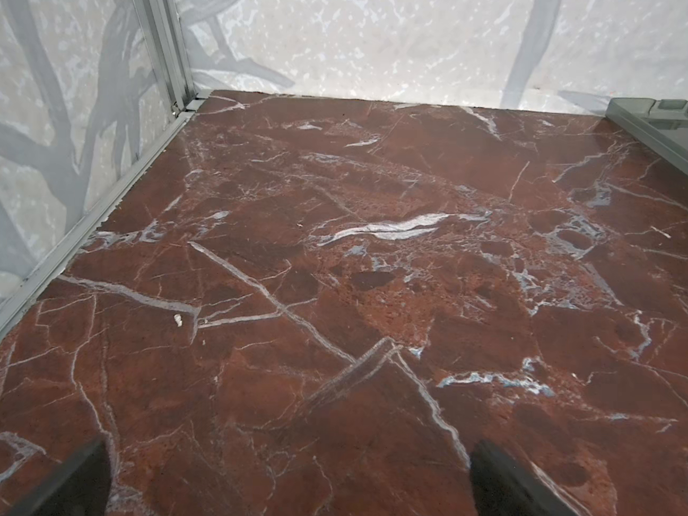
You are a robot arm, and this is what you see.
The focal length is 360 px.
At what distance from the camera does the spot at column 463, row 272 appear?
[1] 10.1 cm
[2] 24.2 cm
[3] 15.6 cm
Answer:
2
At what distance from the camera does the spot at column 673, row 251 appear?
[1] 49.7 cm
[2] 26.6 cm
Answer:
2
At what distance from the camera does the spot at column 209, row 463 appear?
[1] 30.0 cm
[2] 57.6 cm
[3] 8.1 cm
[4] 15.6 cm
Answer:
4
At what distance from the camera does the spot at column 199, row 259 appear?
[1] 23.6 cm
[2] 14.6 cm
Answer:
1
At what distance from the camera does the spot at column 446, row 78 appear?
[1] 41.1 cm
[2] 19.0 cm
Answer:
1
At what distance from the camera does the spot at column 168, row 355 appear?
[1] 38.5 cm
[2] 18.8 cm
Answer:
2
